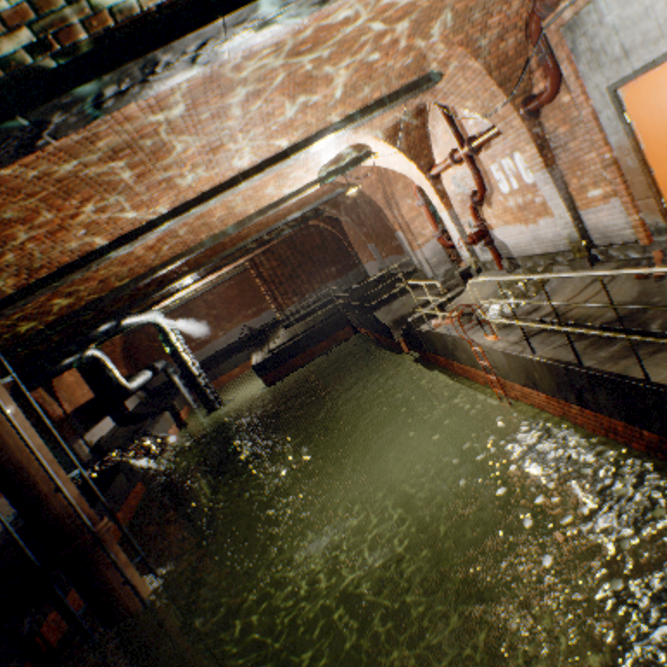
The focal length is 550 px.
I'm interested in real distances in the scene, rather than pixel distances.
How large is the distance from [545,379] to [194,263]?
12459mm

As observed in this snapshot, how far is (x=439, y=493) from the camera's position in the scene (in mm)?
16264

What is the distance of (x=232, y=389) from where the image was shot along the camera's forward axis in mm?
35995

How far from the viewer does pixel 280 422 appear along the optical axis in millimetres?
34401

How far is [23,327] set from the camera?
40.1 ft

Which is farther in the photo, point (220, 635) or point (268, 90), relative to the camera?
point (220, 635)

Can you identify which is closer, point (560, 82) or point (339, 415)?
point (560, 82)

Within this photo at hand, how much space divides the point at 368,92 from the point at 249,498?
2092 cm

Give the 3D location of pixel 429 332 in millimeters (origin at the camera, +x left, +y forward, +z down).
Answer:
(-2339, 13065, -14)

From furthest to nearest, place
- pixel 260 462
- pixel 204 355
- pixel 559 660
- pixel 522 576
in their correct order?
pixel 204 355
pixel 260 462
pixel 522 576
pixel 559 660

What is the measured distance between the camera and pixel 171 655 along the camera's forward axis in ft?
35.6

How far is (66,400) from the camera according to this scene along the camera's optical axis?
23.1m

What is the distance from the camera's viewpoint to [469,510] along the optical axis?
14399 millimetres

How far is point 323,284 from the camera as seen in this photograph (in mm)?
28460

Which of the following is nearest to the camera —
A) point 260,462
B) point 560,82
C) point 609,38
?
point 609,38

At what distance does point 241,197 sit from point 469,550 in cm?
975

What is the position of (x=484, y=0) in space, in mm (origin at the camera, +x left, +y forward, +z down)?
(-1990, 7097, -4320)

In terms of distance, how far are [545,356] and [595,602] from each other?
4.90 meters

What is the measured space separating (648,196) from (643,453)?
3.47 metres

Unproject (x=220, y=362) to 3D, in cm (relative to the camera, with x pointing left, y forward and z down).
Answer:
(715, 3653, 187)

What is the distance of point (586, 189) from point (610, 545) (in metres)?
6.21

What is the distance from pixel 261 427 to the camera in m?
35.6

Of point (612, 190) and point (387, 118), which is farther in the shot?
point (387, 118)
